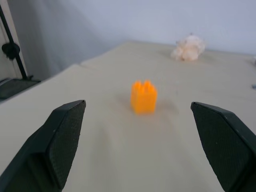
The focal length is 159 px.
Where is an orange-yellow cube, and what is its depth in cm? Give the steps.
Position in the image: (143, 97)
Edges: (130, 97), (157, 97)
Size in pixels = 157 − 130 = 27 px
True size ≈ 4.2 cm
Distance = focal length × true size / size in pixels = 159 × 4.2 / 27 = 24.7 cm
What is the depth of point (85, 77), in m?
0.334
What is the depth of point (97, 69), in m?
0.379
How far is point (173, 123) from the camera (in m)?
0.211
